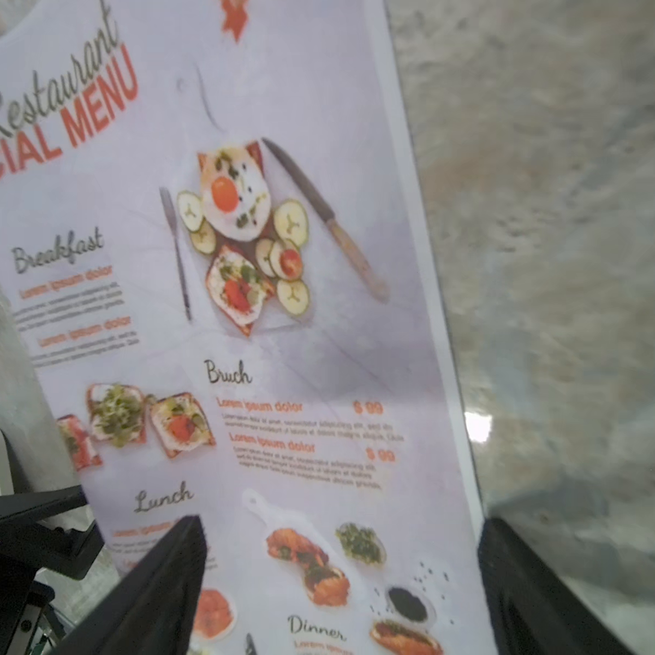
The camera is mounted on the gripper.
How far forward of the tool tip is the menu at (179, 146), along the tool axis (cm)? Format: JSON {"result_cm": 5.1}
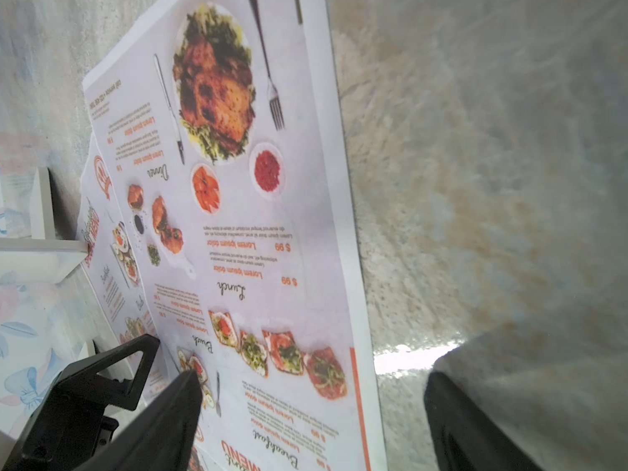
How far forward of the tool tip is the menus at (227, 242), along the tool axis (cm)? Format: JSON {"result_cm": 6.5}
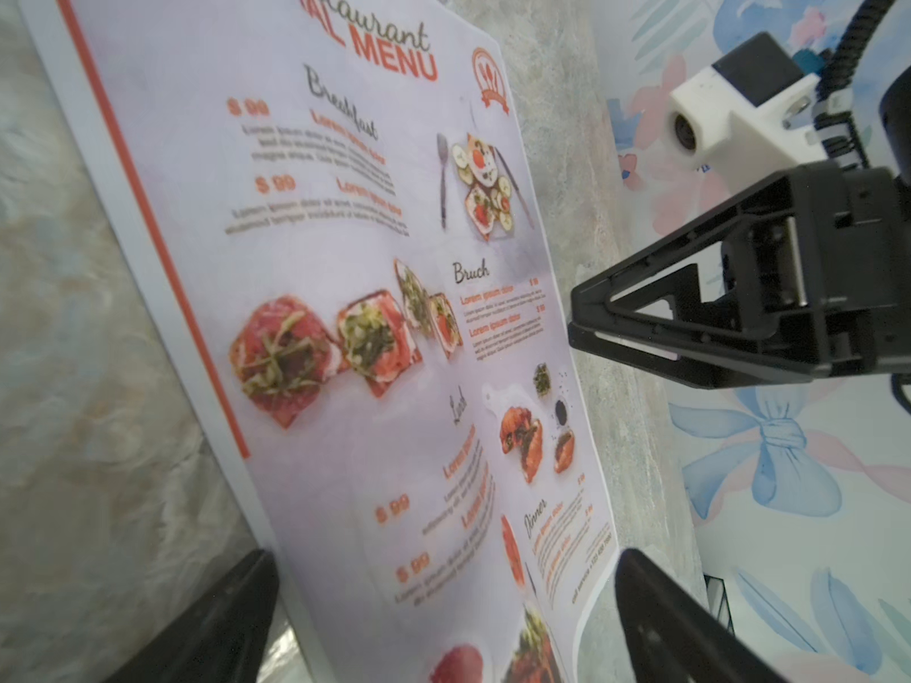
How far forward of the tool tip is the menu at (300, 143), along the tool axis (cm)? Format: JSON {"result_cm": 7.3}
